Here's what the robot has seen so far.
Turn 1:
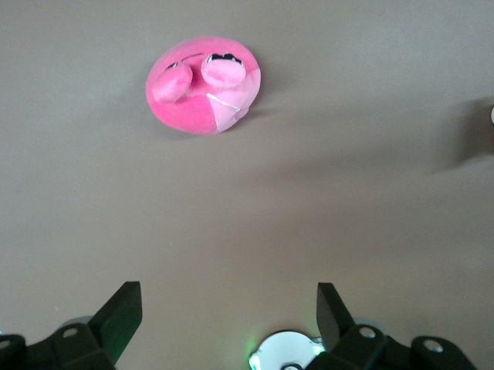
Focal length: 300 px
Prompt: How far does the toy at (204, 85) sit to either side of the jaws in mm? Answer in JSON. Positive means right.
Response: {"right_mm": -50}

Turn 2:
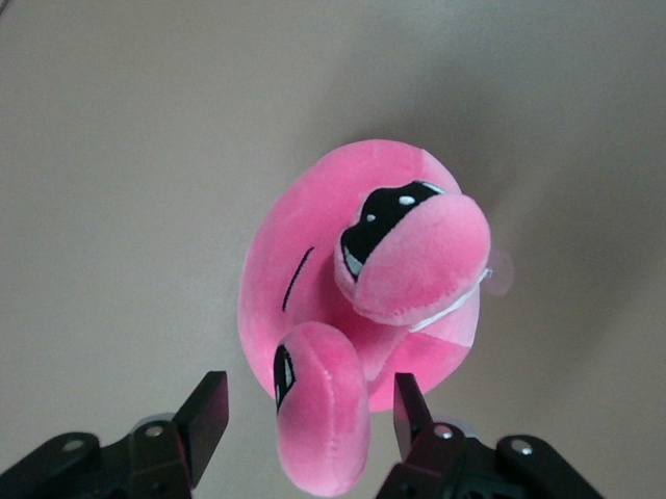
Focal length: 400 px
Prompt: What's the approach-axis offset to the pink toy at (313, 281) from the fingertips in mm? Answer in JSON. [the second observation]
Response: {"value_mm": 25}

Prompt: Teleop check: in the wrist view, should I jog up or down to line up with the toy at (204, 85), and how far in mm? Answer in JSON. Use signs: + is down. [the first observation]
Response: {"down_mm": -180}

